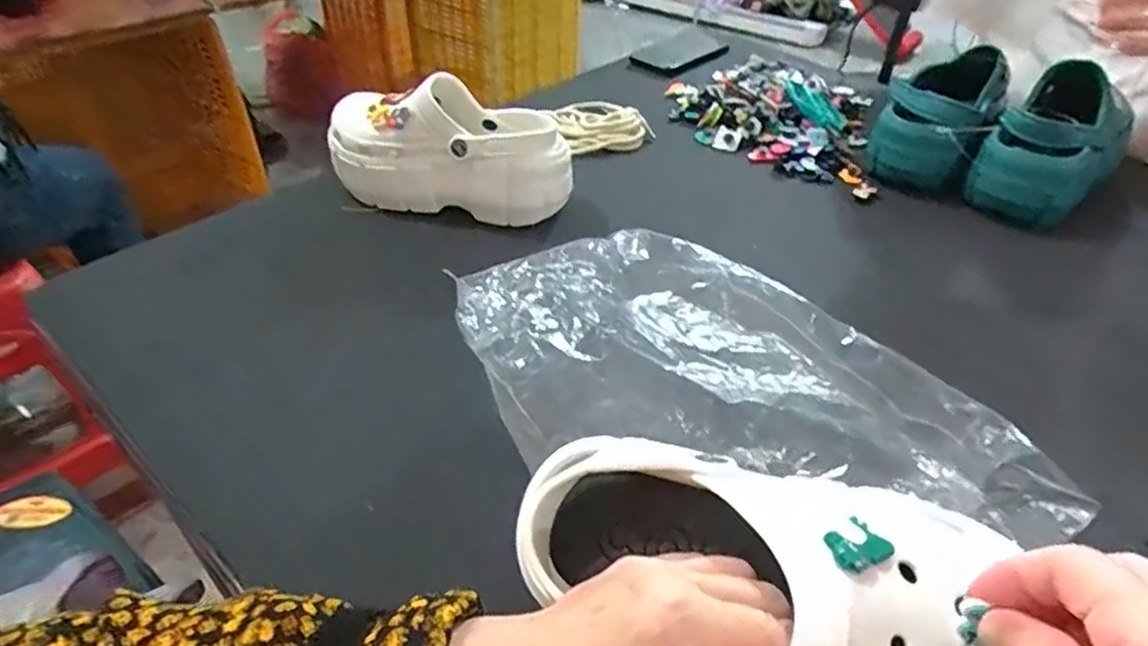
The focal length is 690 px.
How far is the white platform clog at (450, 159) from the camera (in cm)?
65.0
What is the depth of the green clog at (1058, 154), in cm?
71.8
